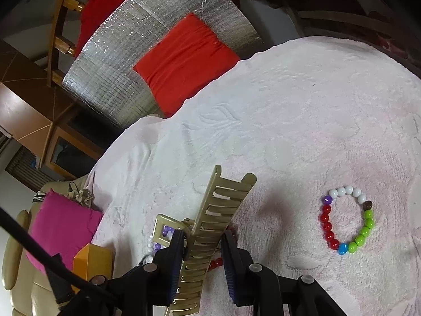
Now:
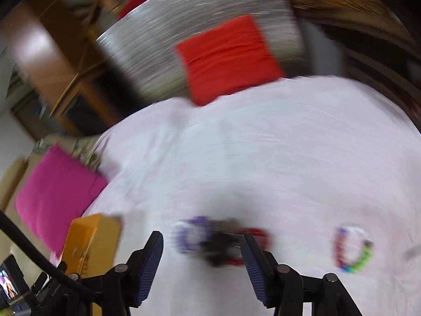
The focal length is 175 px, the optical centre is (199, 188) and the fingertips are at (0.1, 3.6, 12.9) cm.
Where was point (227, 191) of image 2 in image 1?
[189, 191]
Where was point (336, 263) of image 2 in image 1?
[328, 243]
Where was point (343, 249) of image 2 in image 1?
[335, 222]
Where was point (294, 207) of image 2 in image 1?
[259, 187]
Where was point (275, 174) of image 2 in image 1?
[234, 158]
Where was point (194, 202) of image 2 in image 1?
[161, 213]
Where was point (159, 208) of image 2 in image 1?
[138, 227]
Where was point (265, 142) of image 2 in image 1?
[223, 128]
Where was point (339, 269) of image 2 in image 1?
[333, 251]
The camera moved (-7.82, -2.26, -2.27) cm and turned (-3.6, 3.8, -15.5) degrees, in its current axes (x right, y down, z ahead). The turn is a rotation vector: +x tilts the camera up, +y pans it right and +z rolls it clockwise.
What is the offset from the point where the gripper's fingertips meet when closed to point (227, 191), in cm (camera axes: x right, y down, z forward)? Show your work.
Same point in image 1: (189, 191)
Lens distortion: small
Without the rotation = (189, 191) rotated by (3.6, -3.8, 15.5) degrees = (178, 176)
Shift in x = 178 - 227 = -49 px
Pixels from centre = 178 - 199 = -21 px
Depth = (focal length * move right - pixels from centre * move ahead) / shift = (175 * (-7.82) - (-21) * (-2.27)) / (-49) = (-1368.5 - 47.67) / (-49) = -1416.17 / (-49) = 28.9 cm
Right of the camera = (x - centre x) * depth / focal length = (227 - 199) * 28.9 / 175 = 4.6 cm
Down from the camera = (y - centre y) * depth / focal length = (191 - 188) * 28.9 / 175 = 0.5 cm
Offset = (right, down, depth) - fingertips = (4.6, 0.5, 28.9) - (0.1, 3.6, 12.9) = (4.5, -3.1, 16.0) cm
Between the fingers? no
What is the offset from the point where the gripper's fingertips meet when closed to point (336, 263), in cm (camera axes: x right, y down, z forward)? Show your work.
Same point in image 1: (328, 243)
Lens distortion: too large to triangulate
Estimated depth ≈ 14.9 cm
Right of the camera ≈ 16.7 cm
Down from the camera ≈ 9.2 cm
Offset = (right, down, depth) - fingertips = (16.7, 9.2, 14.9) - (0.1, 3.6, 12.9) = (16.6, 5.6, 2.0) cm
Between the fingers? no
